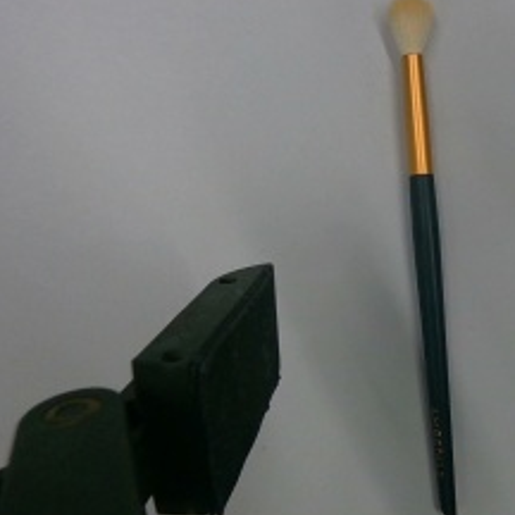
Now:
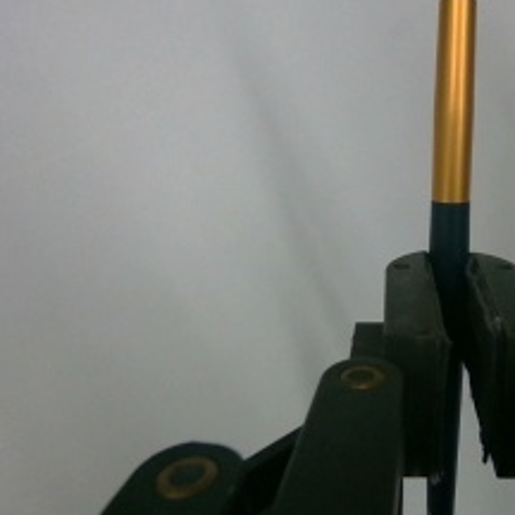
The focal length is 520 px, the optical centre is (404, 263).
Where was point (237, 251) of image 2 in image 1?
[135, 78]
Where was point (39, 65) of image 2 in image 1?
out of view
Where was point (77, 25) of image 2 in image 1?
out of view
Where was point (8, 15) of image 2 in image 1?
out of view
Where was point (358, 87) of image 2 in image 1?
out of view
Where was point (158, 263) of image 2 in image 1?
[39, 89]
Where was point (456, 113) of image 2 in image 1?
moved
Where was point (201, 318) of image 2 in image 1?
[95, 155]
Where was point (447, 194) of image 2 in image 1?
moved
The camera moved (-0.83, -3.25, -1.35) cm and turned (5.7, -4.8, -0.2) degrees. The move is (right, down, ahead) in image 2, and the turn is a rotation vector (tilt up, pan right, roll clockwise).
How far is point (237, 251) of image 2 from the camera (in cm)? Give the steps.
Same point in image 1: (135, 78)
Lens distortion: small
With the camera's turn undone = (135, 78) rotated by (-5.7, 4.8, 0.2) degrees = (195, 139)
Disparity in y = 139 - 251 = -112 px
Pixels from centre = 139 - 263 = -124 px
Depth = (focal length × move down - pixels from centre × move ahead) / disparity = (520 × (-3.25) - (-124) × (-1.35)) / (-112) = (-1690 - 167.4) / (-112) = -1857.4 / (-112) = 16.6 cm
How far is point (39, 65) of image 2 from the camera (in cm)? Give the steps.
Same point in image 1: out of view, so can't triangulate
Estimated depth ≈ 16.2 cm
